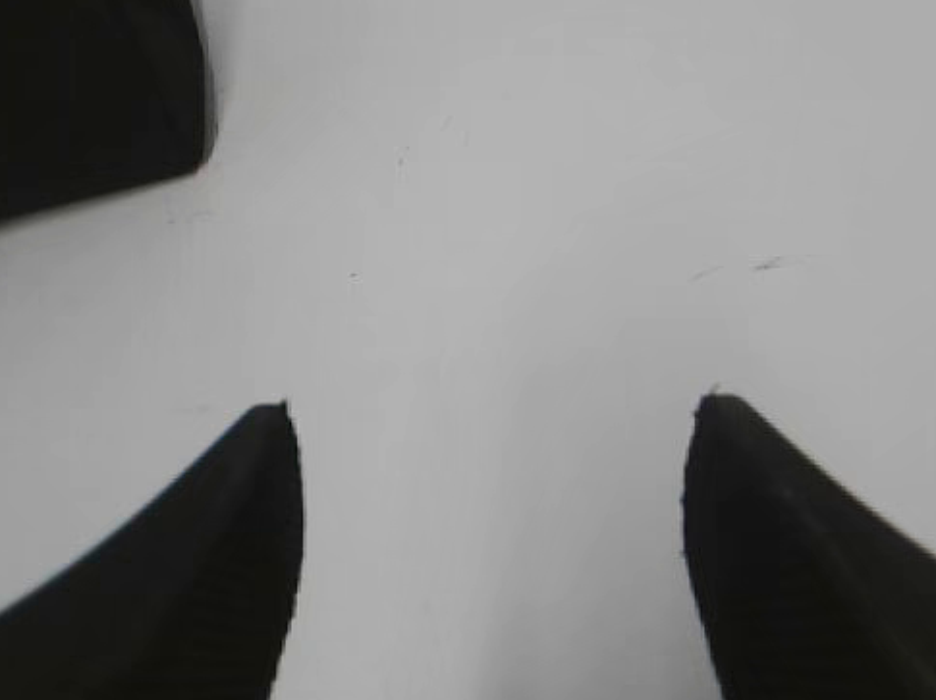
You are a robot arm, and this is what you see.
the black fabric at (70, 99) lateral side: left
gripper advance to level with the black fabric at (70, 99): 11.7 in
